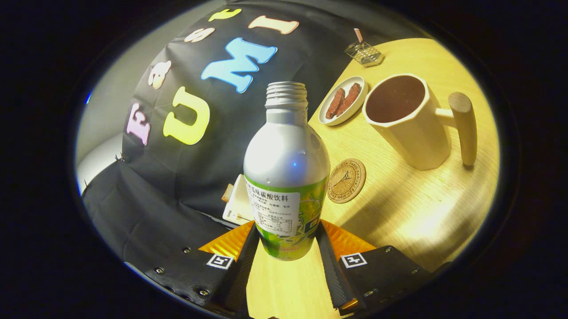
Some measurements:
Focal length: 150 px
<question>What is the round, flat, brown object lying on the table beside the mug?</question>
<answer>It is a round coaster with a design on its surface.</answer>
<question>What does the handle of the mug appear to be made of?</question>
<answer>Light brown wood</answer>
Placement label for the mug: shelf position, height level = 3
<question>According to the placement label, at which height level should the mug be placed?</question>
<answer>Level 3</answer>
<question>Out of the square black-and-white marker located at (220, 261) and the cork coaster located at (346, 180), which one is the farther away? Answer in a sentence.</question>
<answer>Between the square black-and-white marker located at (220, 261) and the cork coaster located at (346, 180), the more distant from the lens is the cork coaster.</answer>
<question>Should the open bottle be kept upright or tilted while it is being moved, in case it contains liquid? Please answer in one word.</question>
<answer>Upright</answer>
